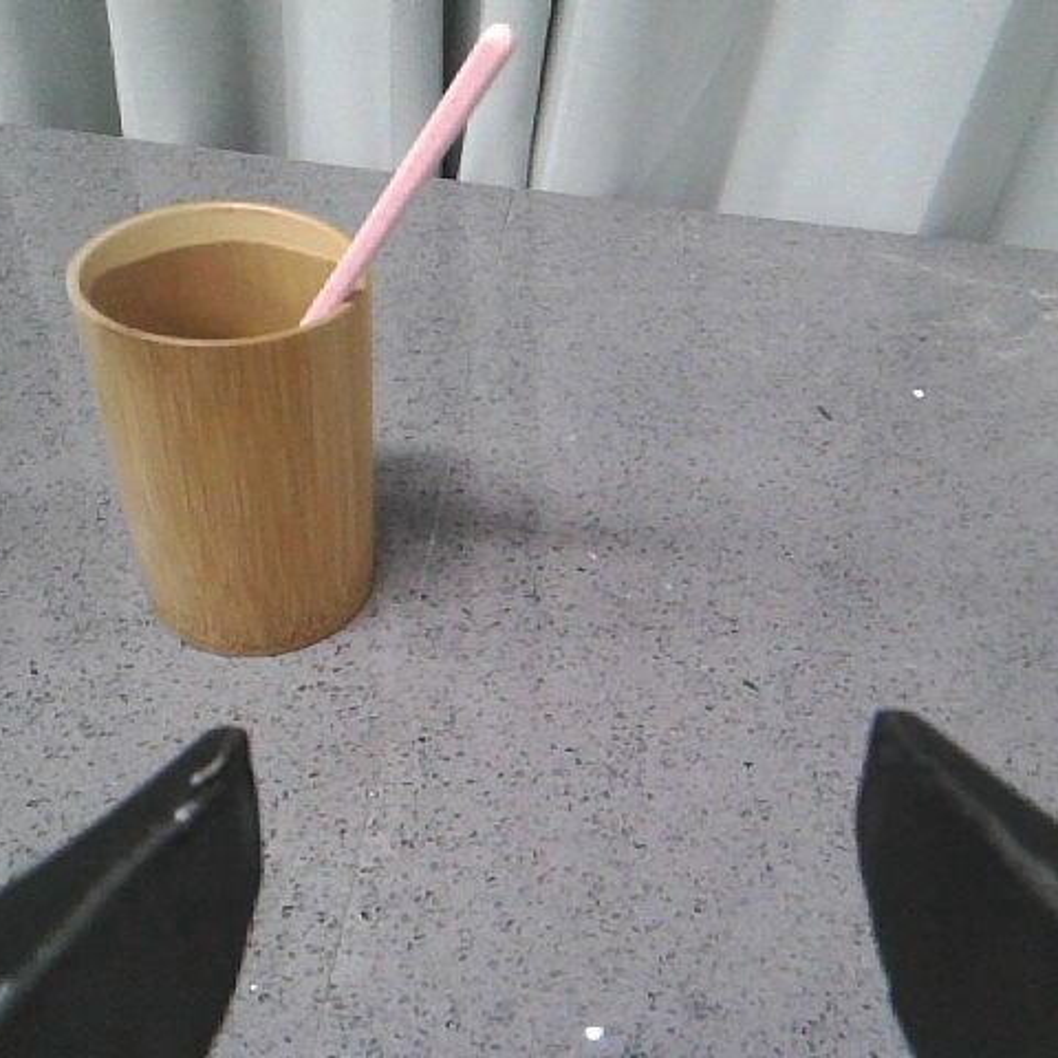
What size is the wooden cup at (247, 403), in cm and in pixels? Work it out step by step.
Physical size ≈ 14.5 cm
Edge pixels: (196, 204), (309, 641)
Size in the image = √((309 - 196)² + (641 - 204)²) = 451 px
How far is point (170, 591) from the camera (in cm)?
35.4
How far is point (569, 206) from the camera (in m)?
0.634
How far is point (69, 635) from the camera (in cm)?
36.9
